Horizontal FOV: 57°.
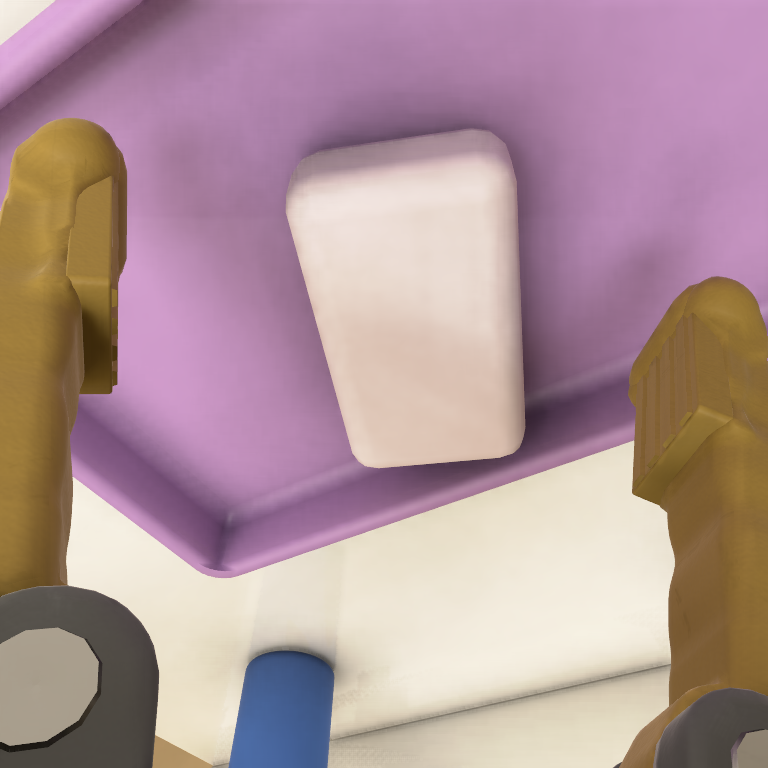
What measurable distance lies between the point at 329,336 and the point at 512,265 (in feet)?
0.150

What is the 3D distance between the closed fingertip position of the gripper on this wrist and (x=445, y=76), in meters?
0.048

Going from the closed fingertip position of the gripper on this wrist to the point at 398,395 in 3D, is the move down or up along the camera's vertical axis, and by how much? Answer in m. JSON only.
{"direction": "down", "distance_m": 0.025}

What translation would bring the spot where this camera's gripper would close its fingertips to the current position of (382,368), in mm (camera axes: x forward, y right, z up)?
(39, -4, -19)

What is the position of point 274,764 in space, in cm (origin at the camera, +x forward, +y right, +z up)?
(29.6, -4.6, -16.1)

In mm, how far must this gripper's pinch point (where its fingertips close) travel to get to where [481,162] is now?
28

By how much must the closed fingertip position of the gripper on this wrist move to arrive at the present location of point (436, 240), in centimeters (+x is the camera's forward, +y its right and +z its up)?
(1.5, 0.7, 0.8)

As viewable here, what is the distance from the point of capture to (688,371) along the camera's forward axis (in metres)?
0.115

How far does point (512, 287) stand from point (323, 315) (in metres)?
0.044

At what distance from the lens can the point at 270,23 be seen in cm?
14.5

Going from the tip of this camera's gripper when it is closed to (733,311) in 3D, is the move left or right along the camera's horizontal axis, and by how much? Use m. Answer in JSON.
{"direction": "right", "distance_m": 0.058}

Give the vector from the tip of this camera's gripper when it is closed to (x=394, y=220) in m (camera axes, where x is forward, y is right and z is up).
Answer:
(0.012, -0.002, 0.011)

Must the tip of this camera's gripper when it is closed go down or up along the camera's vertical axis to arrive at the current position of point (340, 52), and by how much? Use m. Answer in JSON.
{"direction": "up", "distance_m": 0.048}

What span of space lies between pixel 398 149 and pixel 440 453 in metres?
0.082

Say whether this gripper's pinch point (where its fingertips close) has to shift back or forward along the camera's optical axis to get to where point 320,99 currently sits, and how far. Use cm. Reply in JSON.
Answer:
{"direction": "forward", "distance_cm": 2.1}

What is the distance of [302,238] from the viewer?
0.150m

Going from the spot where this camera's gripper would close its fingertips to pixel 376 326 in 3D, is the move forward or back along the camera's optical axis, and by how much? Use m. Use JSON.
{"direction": "forward", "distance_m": 0.030}

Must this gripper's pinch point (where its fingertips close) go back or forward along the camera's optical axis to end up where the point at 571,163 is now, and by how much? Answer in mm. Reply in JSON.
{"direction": "forward", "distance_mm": 30}

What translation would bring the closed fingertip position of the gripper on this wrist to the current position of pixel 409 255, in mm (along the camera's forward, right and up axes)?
(17, 2, 5)

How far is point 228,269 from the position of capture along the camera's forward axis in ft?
0.608
